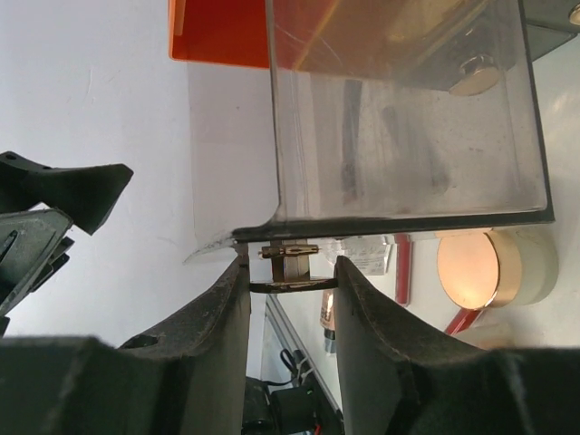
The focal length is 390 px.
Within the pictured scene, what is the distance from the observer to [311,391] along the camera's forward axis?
585mm

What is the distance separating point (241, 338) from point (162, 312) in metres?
0.749

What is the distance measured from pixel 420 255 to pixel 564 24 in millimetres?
209

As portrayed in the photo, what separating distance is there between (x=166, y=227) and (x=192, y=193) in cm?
8.1

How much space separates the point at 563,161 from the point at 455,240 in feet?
0.251

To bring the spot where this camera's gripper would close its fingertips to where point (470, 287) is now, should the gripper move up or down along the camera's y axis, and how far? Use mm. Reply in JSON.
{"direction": "down", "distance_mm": 26}

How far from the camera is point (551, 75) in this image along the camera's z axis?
0.232 m

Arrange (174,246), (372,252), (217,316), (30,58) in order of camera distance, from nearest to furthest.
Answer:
1. (217,316)
2. (372,252)
3. (30,58)
4. (174,246)

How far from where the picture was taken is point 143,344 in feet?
0.229

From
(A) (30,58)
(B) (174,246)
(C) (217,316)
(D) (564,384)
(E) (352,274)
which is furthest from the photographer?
(B) (174,246)

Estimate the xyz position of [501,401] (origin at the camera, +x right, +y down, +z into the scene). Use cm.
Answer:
(2.0, 1.7, 3.6)

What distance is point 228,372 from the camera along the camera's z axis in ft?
0.297

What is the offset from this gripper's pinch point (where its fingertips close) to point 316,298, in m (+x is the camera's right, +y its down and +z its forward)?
(0.039, 0.107, 0.449)

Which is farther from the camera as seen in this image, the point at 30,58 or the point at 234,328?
the point at 30,58

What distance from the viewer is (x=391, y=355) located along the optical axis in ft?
0.204

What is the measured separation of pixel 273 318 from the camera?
813 millimetres

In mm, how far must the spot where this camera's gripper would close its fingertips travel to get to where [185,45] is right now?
144

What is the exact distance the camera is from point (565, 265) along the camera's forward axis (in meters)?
0.225

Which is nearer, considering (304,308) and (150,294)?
(304,308)

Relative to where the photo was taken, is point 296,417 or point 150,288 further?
point 150,288

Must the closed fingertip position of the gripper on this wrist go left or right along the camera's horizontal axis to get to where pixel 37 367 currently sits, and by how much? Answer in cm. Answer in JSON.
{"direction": "left", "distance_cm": 2.3}

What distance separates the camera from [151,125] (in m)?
0.684

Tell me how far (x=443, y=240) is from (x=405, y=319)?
0.190m

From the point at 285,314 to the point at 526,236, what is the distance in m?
0.565

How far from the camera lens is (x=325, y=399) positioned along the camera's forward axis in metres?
0.555

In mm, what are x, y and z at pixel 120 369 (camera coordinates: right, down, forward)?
(-18, 16, 42)

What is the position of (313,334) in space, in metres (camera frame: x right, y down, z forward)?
(0.036, 0.185, 0.614)
